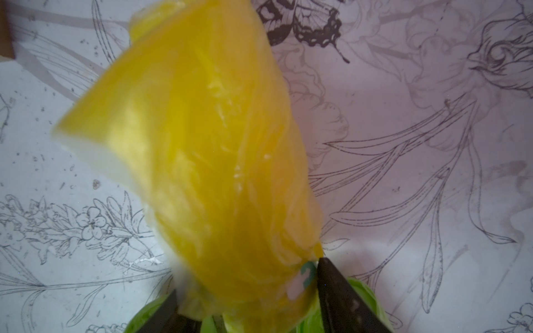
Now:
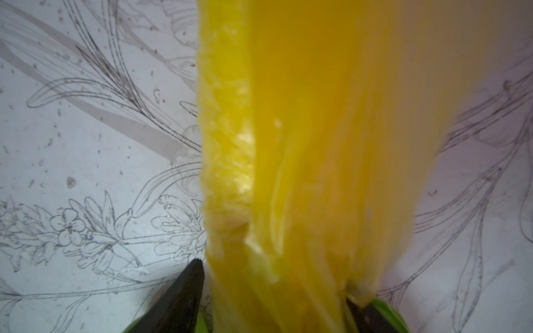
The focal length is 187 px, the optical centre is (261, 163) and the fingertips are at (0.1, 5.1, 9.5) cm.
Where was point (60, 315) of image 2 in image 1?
[79, 303]
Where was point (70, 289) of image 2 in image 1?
[90, 279]
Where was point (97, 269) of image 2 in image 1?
[114, 260]
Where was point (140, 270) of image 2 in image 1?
[152, 261]
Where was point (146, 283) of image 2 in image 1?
[157, 272]
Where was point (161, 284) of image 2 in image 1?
[170, 272]
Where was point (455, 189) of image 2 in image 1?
[414, 186]
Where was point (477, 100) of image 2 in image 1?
[425, 114]
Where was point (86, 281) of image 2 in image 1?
[104, 272]
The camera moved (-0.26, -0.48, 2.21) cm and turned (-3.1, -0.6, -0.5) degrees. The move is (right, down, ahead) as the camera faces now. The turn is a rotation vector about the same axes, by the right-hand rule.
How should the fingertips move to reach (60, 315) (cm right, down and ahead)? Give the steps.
Same point in image 1: (79, 303)
Lens distortion: small
With the camera's turn undone = (79, 303) rotated by (3.1, 0.6, 0.5) degrees = (88, 285)
Shift in y = 285 − 315 = -30 px
Pixels from centre = 285 − 163 = 122 px
Depth = (focal length × move down − pixels from centre × move ahead) / shift = (187 × (-0.48) − 122 × 2.21) / (-30) = (-89.76 − 269.62) / (-30) = -359.38 / (-30) = 12.0 cm
Right of the camera ≈ -12.9 cm
Down from the camera ≈ 9.1 cm
From the fingertips = (right, down, depth) − fingertips = (-12.9, 9.1, 12.0) − (0.1, 5.1, 9.5) = (-13.0, 4.0, 2.5) cm
Would closing now pinch that exact spot? no
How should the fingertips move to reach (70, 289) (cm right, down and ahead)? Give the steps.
Same point in image 1: (90, 279)
Lens distortion: small
With the camera's turn undone = (90, 279) rotated by (3.1, 0.6, 0.5) degrees = (98, 263)
Shift in x = 98 − 70 = 28 px
Pixels from centre = 98 − 261 = -163 px
Depth = (focal length × move right − pixels from centre × move ahead) / shift = (187 × (-0.26) − (-163) × 2.21) / 28 = (-48.62 − (-360.23)) / 28 = 311.61 / 28 = 11.1 cm
Right of the camera ≈ -11.3 cm
Down from the camera ≈ 7.0 cm
From the fingertips = (right, down, depth) − fingertips = (-11.3, 7.0, 11.1) − (0.1, 5.1, 9.5) = (-11.4, 1.9, 1.6) cm
Would closing now pinch that exact spot? no
